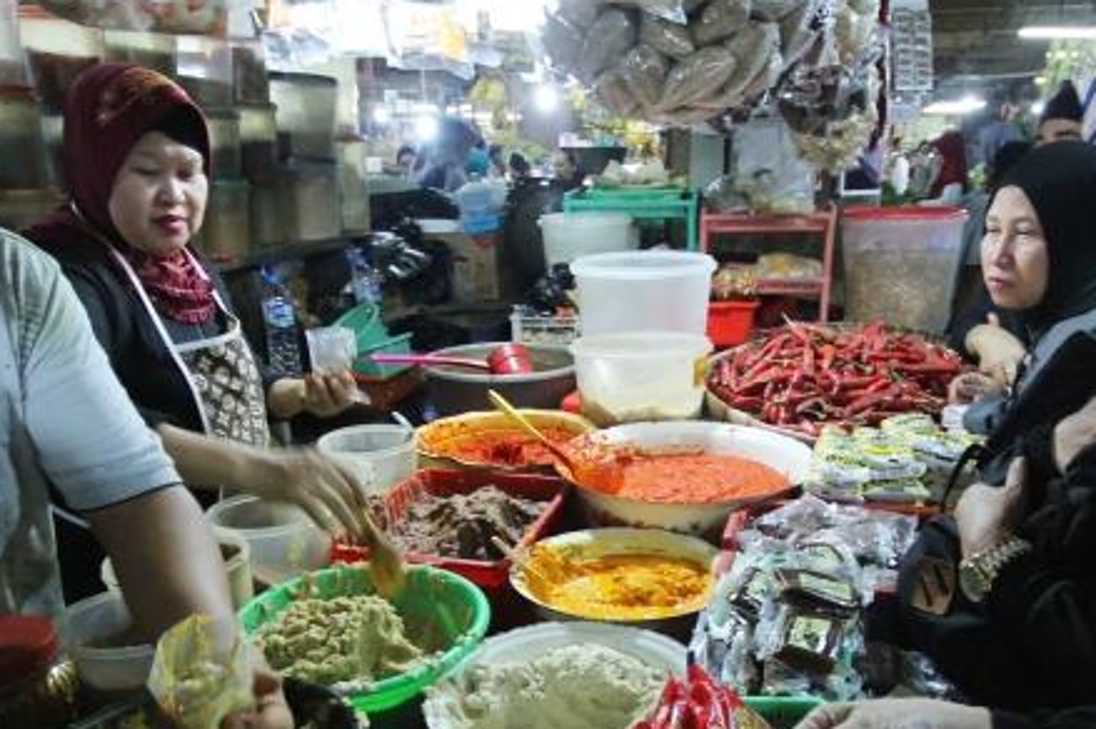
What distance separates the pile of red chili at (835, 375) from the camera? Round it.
Approx. 7 ft

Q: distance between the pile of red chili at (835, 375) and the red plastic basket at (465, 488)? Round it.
Approx. 3 ft

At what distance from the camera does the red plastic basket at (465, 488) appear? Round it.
Approx. 5 ft

